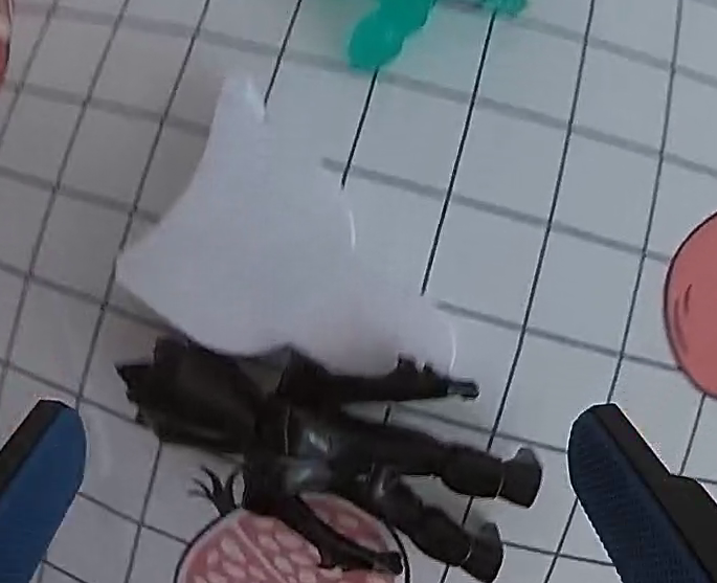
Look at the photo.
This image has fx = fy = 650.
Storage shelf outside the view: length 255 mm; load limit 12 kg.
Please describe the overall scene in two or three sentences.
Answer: A black, humanoid toy figure and a pale, irregularly shaped white object are on a light surface printed with grid lines and pinkish-red round designs. Part of a green object is visible at the top edge. Two dark gripper fingers with blue sections extend into view from the lower left and lower right.
Based on this photo, what's the distance between pixel x=287, y=36 and the point at x=269, y=242, in centimeters? Round it.
Answer: Roughly 7 cm.
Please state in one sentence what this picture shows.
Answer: The picture shows a black toy figure and a smooth white object on a white surface with a grid pattern, seen between two gripper fingers.
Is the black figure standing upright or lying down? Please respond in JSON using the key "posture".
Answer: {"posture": "lying down"}
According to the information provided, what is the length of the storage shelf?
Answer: 255 mm
